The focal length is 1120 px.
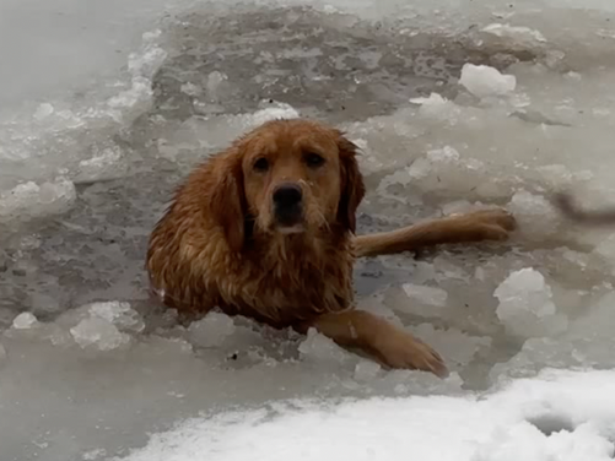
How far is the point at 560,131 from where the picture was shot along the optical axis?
6442mm

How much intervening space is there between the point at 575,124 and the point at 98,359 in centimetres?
333

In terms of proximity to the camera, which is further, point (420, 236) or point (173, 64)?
point (173, 64)

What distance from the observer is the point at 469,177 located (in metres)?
6.01

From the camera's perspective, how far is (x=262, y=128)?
4814 mm

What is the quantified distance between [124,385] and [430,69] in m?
3.70

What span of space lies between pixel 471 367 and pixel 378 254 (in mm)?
1247

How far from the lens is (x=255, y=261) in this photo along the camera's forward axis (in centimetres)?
481

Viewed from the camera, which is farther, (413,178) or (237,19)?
(237,19)

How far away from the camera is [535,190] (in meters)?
5.85

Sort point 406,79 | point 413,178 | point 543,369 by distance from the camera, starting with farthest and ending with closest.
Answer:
point 406,79
point 413,178
point 543,369

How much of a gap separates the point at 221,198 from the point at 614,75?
339cm

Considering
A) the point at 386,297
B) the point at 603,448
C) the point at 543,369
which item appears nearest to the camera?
the point at 603,448

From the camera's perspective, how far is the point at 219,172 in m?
4.87

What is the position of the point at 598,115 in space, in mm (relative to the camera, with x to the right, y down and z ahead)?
(1701, -671, 6598)

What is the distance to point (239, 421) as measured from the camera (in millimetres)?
4009

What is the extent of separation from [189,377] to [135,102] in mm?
2816

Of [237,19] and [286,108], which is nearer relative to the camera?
[286,108]

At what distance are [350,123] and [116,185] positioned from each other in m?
1.47

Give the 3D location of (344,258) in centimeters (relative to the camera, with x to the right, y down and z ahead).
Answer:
(16, 12, 496)

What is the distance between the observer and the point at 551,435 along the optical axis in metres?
3.66

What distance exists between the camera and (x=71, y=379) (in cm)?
435

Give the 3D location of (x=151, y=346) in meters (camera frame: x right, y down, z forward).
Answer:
(-0.63, 0.47, 4.57)
